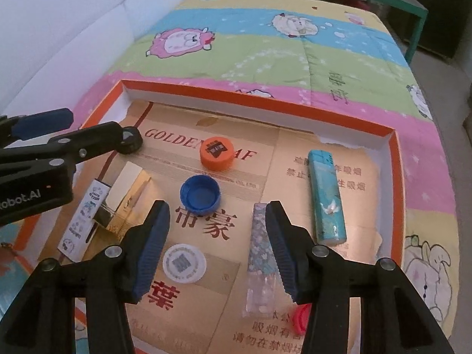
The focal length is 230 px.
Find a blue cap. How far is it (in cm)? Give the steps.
Pixel: (200, 192)
Endpoints: (179, 195), (220, 195)
Apparent size = 220 - 179 = 41 px
Actual size ≈ 3.2 cm
Depth = focal length × actual size / apparent size = 230 × 3.2 / 41 = 18.0 cm
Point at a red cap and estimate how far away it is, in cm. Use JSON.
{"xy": [301, 317], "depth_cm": 11.9}
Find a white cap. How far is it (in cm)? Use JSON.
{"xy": [183, 262], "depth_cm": 14.6}
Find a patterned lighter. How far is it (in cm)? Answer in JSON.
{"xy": [261, 261], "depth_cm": 13.6}
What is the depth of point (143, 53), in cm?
35.0
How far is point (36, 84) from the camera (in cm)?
23.1
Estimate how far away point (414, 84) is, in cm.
25.6
